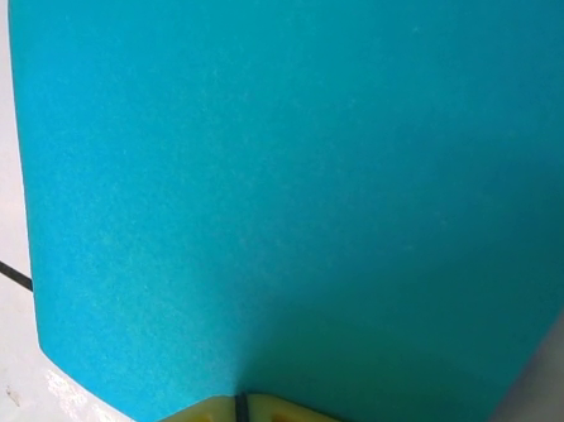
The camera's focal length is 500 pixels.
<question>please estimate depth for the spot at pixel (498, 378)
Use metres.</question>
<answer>0.062 metres.</answer>
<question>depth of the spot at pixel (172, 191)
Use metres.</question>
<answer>0.080 metres.</answer>
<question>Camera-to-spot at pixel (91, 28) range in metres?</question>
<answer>0.078 metres.</answer>
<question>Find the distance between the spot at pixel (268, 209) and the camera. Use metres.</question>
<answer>0.072 metres.</answer>
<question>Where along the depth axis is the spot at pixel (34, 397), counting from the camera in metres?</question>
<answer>0.141 metres.</answer>
